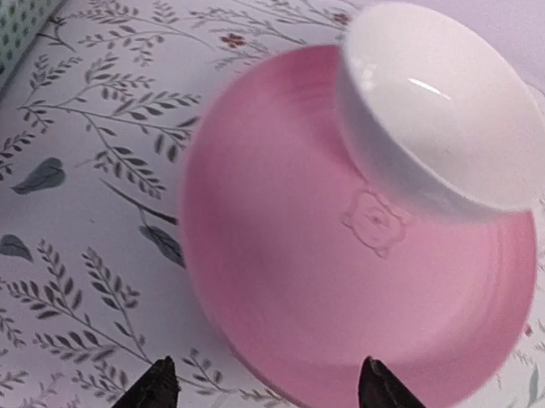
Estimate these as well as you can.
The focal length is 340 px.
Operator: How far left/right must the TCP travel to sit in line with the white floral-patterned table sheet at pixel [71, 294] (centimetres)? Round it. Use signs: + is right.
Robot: -9
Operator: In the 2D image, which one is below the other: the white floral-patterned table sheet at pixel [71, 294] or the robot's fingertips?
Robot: the robot's fingertips
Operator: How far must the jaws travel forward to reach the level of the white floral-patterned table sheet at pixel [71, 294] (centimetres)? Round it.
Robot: 4
